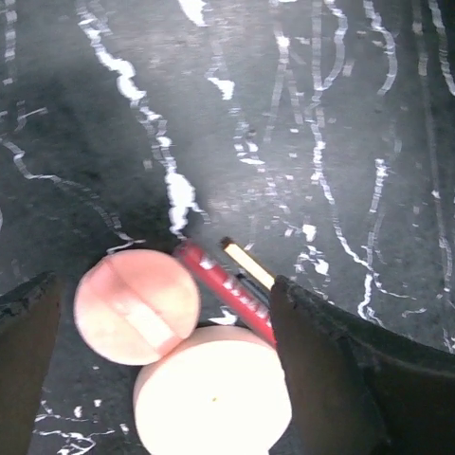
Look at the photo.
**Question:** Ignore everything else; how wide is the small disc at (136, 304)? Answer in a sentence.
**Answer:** The small disc at (136, 304) is approximately 5.9cm in width.

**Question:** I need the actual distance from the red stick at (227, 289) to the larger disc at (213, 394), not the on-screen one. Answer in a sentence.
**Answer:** The 3D distance between the red stick and the larger disc at (213, 394) comes to 6.0cm.

